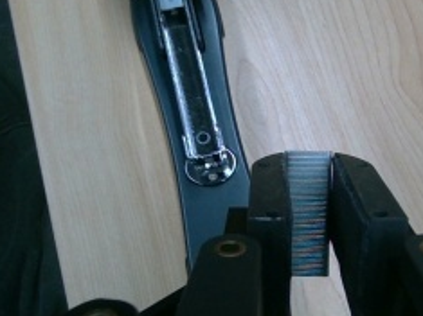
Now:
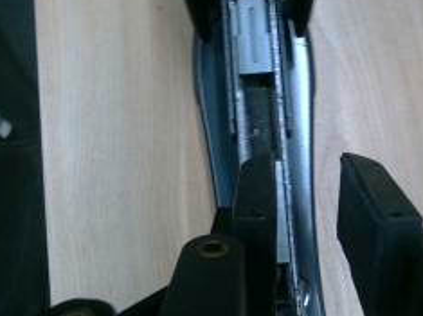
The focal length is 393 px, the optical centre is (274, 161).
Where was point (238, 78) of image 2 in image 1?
[162, 16]
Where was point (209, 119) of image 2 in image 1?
[149, 56]
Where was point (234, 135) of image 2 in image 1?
[165, 53]
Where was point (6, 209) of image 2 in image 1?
out of view
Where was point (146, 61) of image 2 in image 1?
[98, 28]
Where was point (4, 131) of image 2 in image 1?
out of view
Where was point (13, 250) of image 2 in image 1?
[9, 210]
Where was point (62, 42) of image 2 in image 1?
[32, 23]
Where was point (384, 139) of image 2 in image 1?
[279, 58]
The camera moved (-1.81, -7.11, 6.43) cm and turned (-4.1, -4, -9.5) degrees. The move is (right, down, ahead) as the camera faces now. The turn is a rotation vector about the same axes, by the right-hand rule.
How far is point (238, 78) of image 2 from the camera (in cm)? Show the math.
Match in image 1: (162, 16)
Lens distortion: small
Without the rotation = (162, 16) rotated by (4.1, 4, 9.5) degrees = (216, -29)
Shift in y = -29 - 78 = -107 px
Pixels from centre = -29 - 161 = -190 px
Depth = (focal length * move down - pixels from centre * move ahead) / shift = (393 * (-7.11) - (-190) * 6.43) / (-107) = (-2794.23 - (-1221.7)) / (-107) = -1572.53 / (-107) = 14.7 cm
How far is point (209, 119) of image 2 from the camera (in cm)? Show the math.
Match in image 1: (149, 56)
Lens distortion: small
Without the rotation = (149, 56) rotated by (4.1, 4, 9.5) degrees = (197, 10)
Shift in y = 10 - 119 = -109 px
Pixels from centre = 10 - 161 = -151 px
Depth = (focal length * move down - pixels from centre * move ahead) / shift = (393 * (-7.11) - (-151) * 6.43) / (-109) = (-2794.23 - (-970.93)) / (-109) = -1823.3 / (-109) = 16.7 cm
